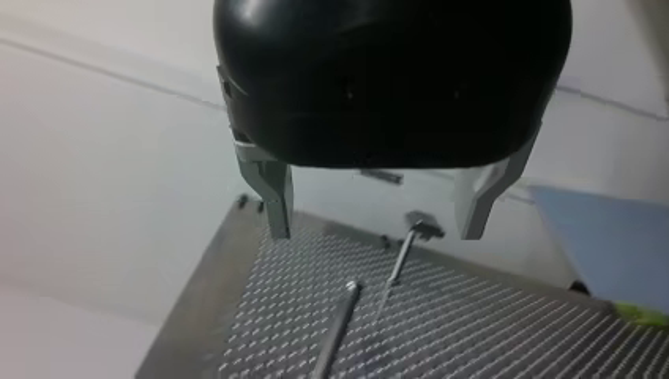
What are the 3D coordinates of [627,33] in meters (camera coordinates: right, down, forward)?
(0.727, -0.432, 1.216)

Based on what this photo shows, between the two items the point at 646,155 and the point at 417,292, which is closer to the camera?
the point at 417,292

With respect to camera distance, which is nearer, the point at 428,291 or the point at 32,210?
the point at 428,291

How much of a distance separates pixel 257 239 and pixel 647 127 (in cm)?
119.5

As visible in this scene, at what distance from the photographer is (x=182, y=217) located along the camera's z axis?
1.29 metres

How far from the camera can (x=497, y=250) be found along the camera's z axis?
1317 mm

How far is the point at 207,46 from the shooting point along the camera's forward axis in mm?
1213

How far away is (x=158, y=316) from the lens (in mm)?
1407

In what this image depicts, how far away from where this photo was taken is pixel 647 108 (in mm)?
1293

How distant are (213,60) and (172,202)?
38.6 cm

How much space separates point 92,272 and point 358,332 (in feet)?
3.58

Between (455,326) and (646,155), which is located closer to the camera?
(455,326)

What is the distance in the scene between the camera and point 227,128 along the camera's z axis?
120.5 cm

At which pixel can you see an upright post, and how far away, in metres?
[335,332], 0.320 metres

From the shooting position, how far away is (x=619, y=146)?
1343mm

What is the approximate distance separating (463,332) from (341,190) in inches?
27.70

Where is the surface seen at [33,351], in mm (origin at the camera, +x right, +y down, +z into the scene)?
(-759, 364, 1190)

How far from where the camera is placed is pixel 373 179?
125.1 centimetres
